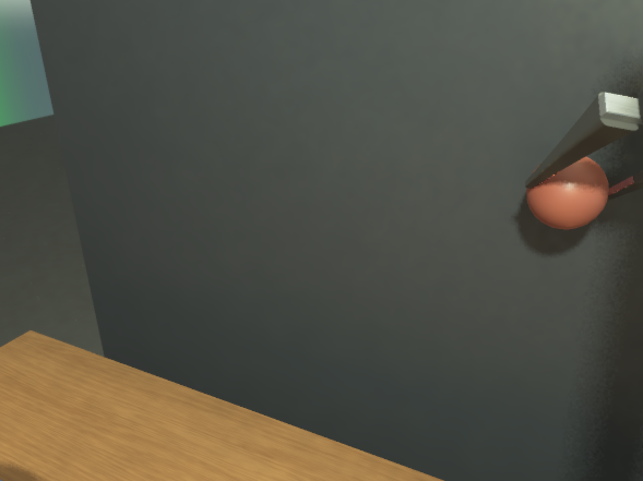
Q: Tell me the distance between the camera and the spot at 104,431. Report lengths in mm. Number only.
A: 553
Q: Tell me by how much the ball located at 570,195 is farther from the camera than the spot at 605,123. Report lengths in mm. Number only.
A: 85
Q: If you measured from the camera, would the spot at 575,134 or the spot at 152,453 be closer?
A: spot at 575,134
